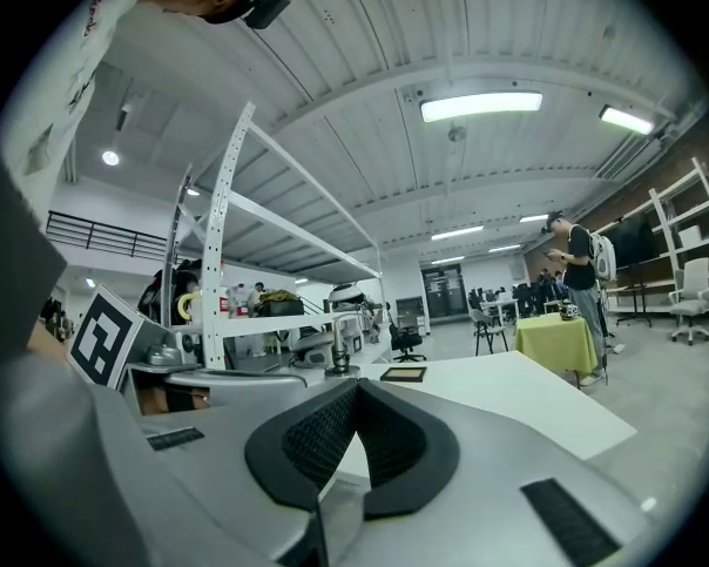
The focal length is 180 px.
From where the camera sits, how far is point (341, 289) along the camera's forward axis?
4.796 ft

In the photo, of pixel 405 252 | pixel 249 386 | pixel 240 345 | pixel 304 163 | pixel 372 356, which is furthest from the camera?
pixel 405 252

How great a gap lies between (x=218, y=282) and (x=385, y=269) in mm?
4822

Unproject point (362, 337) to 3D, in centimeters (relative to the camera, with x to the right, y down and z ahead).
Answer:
(7.5, 54.3, 172.5)

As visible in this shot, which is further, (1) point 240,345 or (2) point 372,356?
(1) point 240,345

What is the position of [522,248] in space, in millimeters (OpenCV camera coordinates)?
(4925, -1077, 3927)

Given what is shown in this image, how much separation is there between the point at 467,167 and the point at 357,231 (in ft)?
6.720

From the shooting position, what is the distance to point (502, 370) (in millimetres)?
423

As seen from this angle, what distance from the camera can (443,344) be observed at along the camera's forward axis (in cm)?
357.6

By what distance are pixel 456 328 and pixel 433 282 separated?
4.952 feet

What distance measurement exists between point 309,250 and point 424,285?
447.4cm

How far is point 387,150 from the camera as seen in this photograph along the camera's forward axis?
74.17 inches

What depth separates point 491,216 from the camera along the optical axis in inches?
138.64

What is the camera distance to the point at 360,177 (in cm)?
233.7

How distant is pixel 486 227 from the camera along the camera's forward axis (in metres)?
3.722

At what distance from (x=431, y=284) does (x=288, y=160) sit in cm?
492.3

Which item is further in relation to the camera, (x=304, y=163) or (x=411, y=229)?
(x=411, y=229)

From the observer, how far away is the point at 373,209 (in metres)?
2.911

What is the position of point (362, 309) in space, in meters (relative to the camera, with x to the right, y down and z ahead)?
(0.060, 0.203, 1.375)

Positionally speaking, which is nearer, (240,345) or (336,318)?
(336,318)

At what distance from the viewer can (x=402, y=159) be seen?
79.41 inches

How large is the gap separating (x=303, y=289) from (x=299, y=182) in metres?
4.464

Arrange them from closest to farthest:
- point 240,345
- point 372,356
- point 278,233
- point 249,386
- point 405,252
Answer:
point 249,386 < point 278,233 < point 372,356 < point 240,345 < point 405,252
